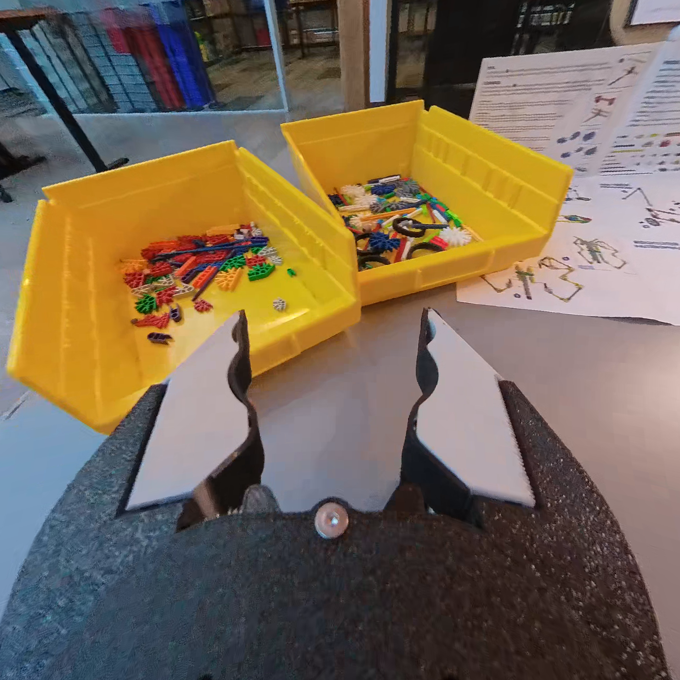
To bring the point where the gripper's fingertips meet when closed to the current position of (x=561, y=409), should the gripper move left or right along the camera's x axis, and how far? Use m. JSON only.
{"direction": "right", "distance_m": 0.170}

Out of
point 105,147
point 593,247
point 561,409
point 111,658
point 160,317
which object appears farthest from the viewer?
point 105,147

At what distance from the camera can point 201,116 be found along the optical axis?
3629 millimetres

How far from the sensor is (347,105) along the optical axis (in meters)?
2.16

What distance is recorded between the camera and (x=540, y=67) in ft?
1.11

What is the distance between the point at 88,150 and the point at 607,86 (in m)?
3.35

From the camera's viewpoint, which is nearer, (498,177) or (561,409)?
(561,409)

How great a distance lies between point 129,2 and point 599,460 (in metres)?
5.37

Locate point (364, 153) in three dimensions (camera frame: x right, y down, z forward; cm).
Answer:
(3.8, -28.6, 43.9)

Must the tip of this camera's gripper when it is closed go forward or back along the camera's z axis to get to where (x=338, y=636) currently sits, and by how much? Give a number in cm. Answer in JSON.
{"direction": "back", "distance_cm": 11.3}

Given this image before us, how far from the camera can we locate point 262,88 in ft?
13.41

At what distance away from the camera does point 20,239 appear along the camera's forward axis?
1.89m

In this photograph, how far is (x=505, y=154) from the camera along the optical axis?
0.30 m

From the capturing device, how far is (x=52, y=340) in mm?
185

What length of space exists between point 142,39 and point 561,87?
16.993 feet

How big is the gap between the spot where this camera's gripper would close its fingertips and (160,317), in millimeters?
244

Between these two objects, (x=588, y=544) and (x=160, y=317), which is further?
(x=160, y=317)

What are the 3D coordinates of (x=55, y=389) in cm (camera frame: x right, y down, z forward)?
(-16.4, 2.9, 16.4)

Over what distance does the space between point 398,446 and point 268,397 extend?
0.374 feet

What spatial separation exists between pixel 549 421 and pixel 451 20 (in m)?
2.26

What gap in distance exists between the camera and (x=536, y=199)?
0.28 m

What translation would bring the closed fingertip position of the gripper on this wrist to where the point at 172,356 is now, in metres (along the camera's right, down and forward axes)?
(-0.162, 0.030, 0.123)

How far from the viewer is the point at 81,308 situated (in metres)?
0.24

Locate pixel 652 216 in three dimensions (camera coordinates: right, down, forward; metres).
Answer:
(0.400, -0.158, 0.365)

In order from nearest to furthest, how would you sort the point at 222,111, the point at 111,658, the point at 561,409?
the point at 111,658 → the point at 561,409 → the point at 222,111

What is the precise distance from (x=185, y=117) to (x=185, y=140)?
101.1 cm

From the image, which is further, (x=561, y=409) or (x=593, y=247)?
(x=593, y=247)
